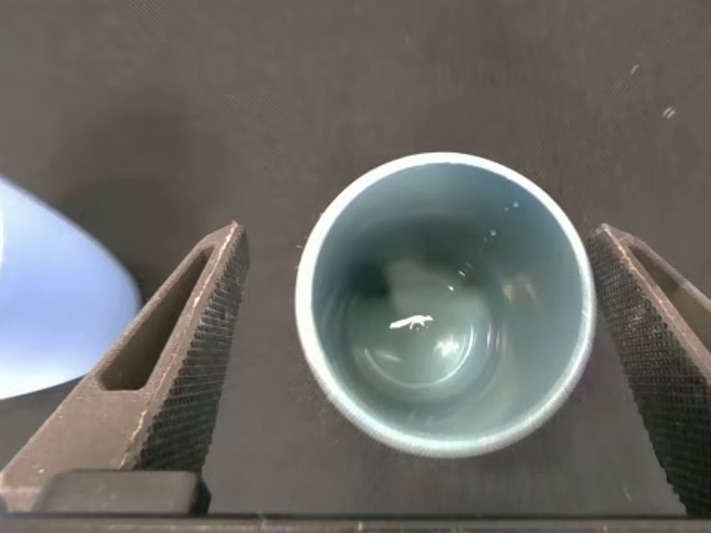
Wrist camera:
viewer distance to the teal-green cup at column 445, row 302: 190 millimeters
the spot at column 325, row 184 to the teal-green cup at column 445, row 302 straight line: 84 millimeters
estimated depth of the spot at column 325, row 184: 231 millimeters
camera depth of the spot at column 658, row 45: 223 millimeters
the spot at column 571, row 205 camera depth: 216 millimeters
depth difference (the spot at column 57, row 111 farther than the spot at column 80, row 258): 87 millimeters
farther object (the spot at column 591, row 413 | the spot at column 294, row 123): the spot at column 294, row 123
